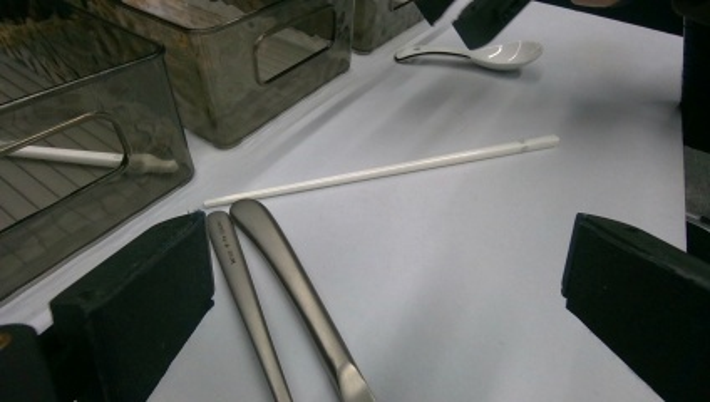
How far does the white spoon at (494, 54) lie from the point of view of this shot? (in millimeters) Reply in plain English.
In camera coordinates, the white spoon at (494, 54) has a depth of 337 millimeters.

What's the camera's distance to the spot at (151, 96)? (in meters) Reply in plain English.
The spot at (151, 96) lies at roughly 0.17 meters from the camera.

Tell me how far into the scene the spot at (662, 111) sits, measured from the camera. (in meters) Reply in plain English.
The range from the camera to the spot at (662, 111) is 0.31 meters.

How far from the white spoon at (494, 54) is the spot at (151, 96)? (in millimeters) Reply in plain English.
The distance from the spot at (151, 96) to the white spoon at (494, 54) is 294 millimeters.

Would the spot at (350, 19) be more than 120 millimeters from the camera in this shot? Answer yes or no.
yes

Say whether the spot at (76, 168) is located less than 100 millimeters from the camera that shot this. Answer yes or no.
no

